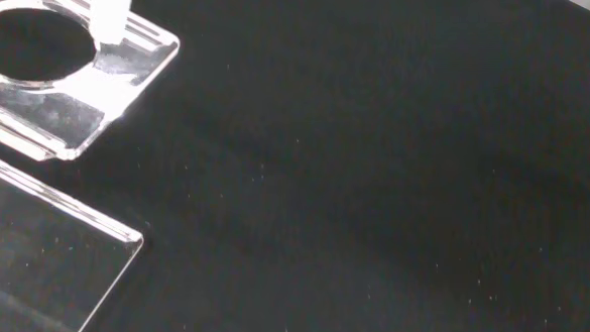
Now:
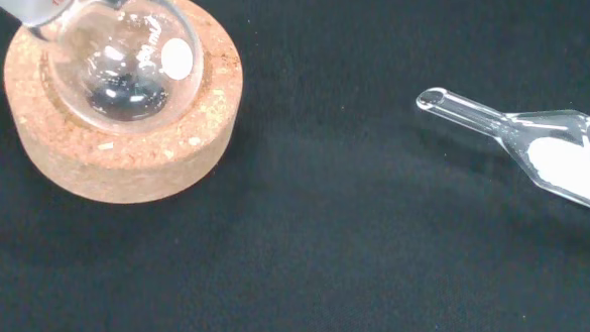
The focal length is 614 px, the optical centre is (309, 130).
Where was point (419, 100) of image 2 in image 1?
out of view
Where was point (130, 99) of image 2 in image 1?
out of view
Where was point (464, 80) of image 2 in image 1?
out of view
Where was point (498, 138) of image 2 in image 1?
out of view
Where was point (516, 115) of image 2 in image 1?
out of view
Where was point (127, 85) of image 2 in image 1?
out of view
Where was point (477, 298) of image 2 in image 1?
out of view
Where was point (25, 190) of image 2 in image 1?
out of view
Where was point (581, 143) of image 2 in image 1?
out of view
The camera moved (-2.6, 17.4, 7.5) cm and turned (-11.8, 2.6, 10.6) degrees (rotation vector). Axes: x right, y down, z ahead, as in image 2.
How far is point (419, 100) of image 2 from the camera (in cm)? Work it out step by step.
Match in image 1: out of view, so can't triangulate
Depth by eye ≈ 26.5 cm
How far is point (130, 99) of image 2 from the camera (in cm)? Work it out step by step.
Match in image 1: out of view, so can't triangulate
Depth by eye ≈ 20.1 cm
